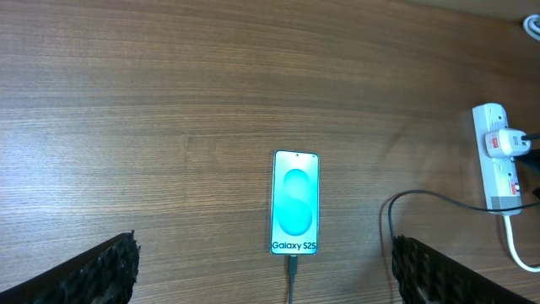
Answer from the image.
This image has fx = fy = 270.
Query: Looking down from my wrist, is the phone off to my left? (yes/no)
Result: no
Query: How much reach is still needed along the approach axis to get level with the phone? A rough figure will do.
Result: approx. 267 millimeters
